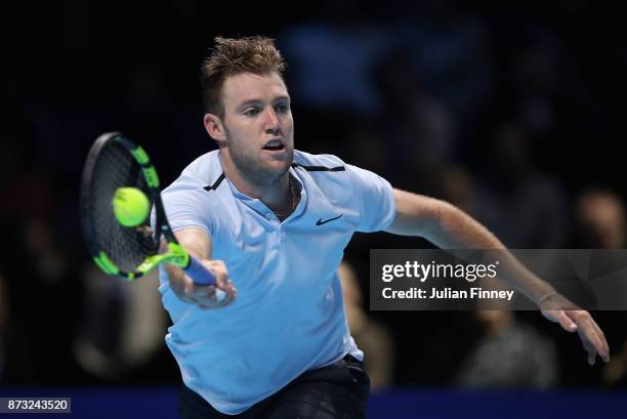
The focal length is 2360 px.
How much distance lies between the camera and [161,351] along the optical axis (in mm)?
15172

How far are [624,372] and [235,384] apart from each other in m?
4.91

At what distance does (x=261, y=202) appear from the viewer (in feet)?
30.2

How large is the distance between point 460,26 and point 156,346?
14.2ft

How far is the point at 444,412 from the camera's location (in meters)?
13.2

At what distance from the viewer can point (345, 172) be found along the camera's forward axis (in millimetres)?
9727

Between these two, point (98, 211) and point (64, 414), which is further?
point (64, 414)

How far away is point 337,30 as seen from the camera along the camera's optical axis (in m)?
18.0

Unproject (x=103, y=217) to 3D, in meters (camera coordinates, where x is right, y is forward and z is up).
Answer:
(-0.74, 8.30, -0.03)

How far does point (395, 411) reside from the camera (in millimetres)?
13352

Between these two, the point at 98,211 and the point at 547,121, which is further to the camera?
the point at 547,121

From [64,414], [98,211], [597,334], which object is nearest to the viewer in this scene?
[98,211]

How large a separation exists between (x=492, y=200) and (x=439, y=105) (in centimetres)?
165

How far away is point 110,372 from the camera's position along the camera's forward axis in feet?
50.8

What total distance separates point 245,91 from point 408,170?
7.63m

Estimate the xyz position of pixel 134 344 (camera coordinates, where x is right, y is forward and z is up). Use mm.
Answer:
(-1177, 15555, -890)

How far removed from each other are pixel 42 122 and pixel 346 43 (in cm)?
242

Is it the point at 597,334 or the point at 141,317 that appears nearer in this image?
the point at 597,334

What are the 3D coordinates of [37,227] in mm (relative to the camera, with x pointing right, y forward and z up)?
(-1863, 15937, -124)

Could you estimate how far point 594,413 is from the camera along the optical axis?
43.1ft

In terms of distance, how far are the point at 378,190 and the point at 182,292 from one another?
2289 mm

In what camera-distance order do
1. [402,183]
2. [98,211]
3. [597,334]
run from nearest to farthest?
[98,211] < [597,334] < [402,183]

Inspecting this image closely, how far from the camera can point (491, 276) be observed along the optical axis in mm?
10695
